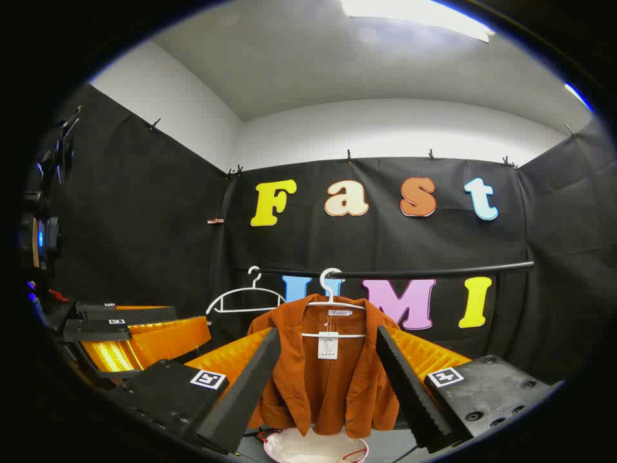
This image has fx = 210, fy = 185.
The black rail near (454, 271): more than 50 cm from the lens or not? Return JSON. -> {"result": false}
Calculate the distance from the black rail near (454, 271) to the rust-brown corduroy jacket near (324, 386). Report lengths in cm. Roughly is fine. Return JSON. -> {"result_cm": 45}
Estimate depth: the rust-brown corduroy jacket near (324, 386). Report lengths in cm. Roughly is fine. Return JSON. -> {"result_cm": 39}
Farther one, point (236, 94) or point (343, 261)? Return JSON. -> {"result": "point (236, 94)"}
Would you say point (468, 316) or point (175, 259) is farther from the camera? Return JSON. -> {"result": "point (175, 259)"}
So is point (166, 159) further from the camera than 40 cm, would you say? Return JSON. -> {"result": true}
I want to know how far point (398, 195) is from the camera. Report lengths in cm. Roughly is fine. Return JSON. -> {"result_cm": 98}
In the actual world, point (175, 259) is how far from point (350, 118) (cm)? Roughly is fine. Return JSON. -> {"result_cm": 198}
